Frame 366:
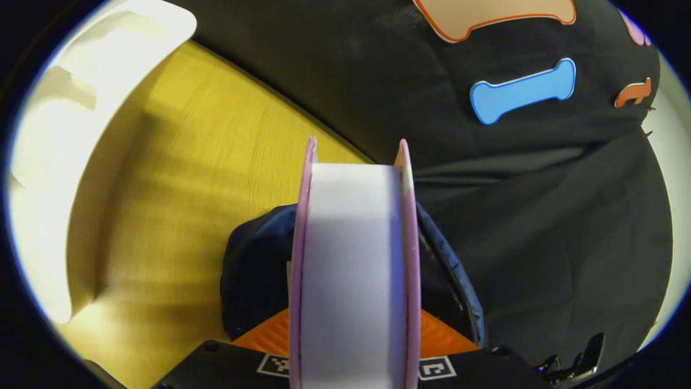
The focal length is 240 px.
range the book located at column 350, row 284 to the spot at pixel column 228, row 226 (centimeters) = 25.0
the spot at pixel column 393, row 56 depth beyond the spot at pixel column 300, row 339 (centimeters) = 22.5
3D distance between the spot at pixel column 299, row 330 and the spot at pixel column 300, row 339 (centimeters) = 0.5
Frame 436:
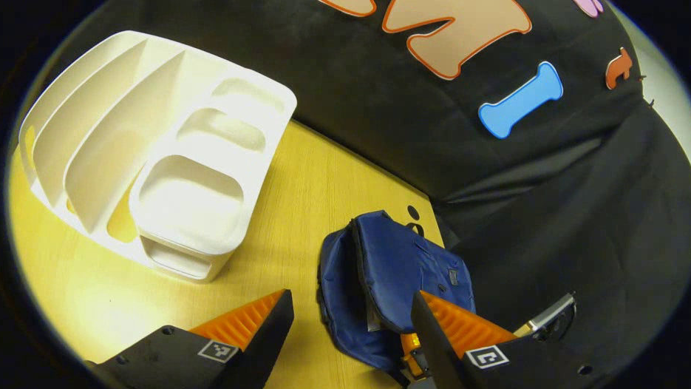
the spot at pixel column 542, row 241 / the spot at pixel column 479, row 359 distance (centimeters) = 79.2
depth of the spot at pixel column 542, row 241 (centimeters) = 56.5
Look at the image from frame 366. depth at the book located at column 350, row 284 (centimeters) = 8.4
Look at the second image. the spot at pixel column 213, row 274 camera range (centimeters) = 23.0
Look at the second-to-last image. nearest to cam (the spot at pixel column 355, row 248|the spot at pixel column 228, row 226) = spot at pixel column 355, row 248
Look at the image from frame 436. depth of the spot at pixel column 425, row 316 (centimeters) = 11.3
